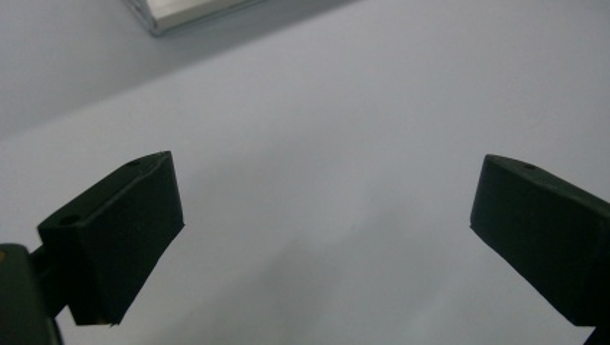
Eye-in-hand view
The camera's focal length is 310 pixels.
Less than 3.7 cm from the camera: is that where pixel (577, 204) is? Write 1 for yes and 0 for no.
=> 0
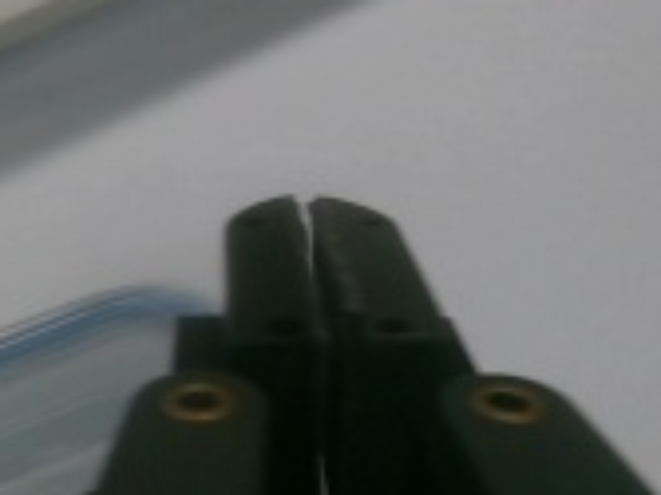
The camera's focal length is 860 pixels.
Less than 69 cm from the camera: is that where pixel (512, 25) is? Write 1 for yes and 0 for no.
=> 1
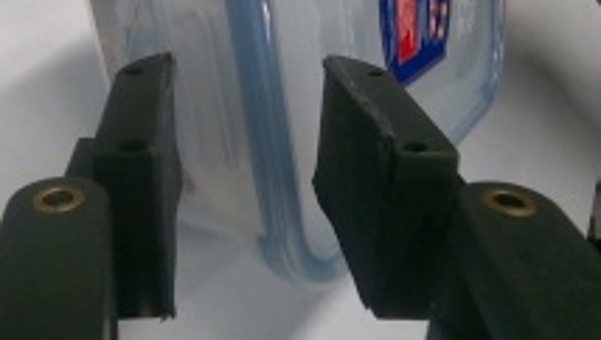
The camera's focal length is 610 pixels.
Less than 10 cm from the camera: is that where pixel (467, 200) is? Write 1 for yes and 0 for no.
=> 1
